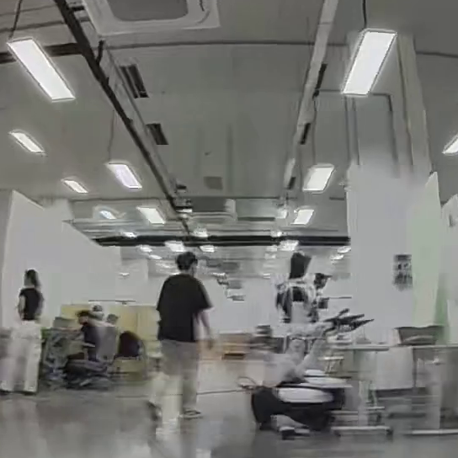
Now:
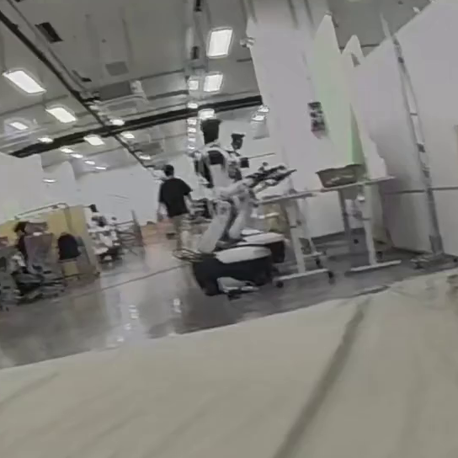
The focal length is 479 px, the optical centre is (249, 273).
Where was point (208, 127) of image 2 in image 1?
[297, 262]
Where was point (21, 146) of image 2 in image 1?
[105, 235]
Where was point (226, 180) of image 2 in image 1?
[304, 318]
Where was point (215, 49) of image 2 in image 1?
[312, 183]
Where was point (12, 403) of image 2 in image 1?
out of view
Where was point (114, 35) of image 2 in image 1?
[218, 151]
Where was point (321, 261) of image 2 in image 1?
[381, 417]
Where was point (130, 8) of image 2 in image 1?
[239, 128]
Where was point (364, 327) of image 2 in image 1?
out of view
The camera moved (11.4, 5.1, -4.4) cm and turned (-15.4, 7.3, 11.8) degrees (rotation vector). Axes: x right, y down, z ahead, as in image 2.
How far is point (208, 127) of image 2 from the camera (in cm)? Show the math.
Match in image 1: (297, 262)
Lens distortion: too large to triangulate
Estimated depth ≈ 435.4 cm
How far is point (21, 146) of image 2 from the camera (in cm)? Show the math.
Match in image 1: (105, 235)
Lens distortion: too large to triangulate
Estimated depth ≈ 785.2 cm
